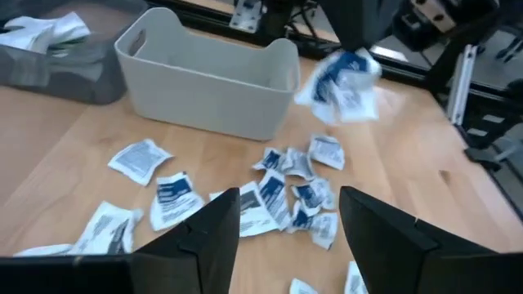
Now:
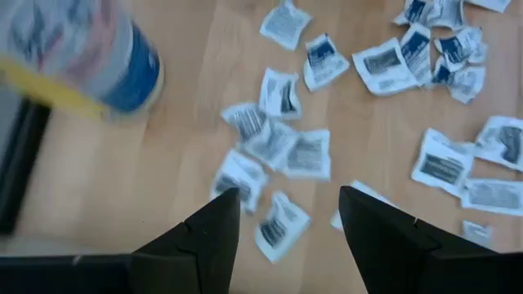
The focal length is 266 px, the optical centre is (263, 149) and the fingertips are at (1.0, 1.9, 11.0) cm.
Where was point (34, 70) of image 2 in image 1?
out of view
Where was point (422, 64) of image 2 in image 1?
[281, 208]
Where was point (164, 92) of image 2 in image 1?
out of view
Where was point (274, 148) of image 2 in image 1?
out of view
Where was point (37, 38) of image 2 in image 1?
out of view
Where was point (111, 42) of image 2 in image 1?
out of view
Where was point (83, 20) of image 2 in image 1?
out of view
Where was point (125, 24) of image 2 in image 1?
out of view
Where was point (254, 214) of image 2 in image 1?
out of view
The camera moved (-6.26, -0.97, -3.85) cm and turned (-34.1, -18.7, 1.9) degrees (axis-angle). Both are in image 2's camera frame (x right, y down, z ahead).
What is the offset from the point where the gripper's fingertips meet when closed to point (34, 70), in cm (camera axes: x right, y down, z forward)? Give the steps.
Match in image 1: out of view, so can't triangulate
Depth by eye ≈ 16.8 cm
Right of the camera ≈ -14.7 cm
Down from the camera ≈ -5.1 cm
Offset = (right, down, depth) − fingertips = (-14.7, -5.1, 16.8) − (1.0, 1.9, 11.0) = (-15.7, -7.0, 5.8) cm
Between the fingers? no
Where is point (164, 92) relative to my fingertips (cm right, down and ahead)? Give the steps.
Match in image 1: out of view, so can't triangulate
Depth by eye ≈ 29.0 cm
Right of the camera = (x − centre x) × depth / focal length = (164 − 263) × 29.0 / 266 = -10.8 cm
Down from the camera = (y − centre y) × depth / focal length = (92 − 149) × 29.0 / 266 = -6.2 cm
Offset = (right, down, depth) − fingertips = (-10.8, -6.2, 29.0) − (1.0, 1.9, 11.0) = (-11.8, -8.1, 18.0) cm
Between the fingers? no
